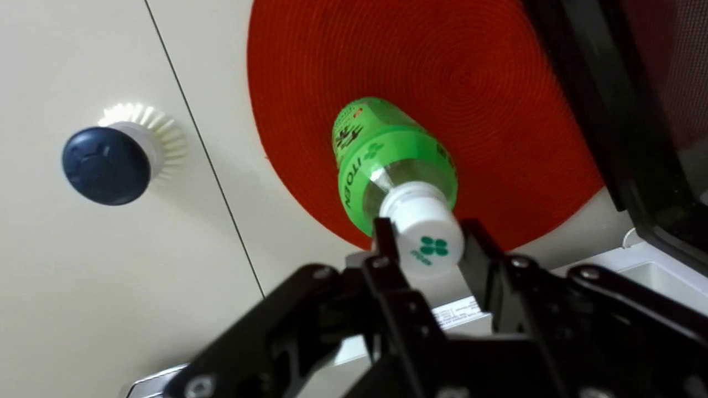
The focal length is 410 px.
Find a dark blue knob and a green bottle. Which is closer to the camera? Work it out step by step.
Dark blue knob: at (104, 158), depth ≈ 27.8 cm
Green bottle: at (396, 178), depth ≈ 20.2 cm
Compare the depths: 20.2 < 27.8
Closer: green bottle
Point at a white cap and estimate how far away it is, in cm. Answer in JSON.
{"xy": [426, 225], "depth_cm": 16.1}
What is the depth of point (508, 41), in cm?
34.7
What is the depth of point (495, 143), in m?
0.379
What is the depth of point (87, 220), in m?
0.373
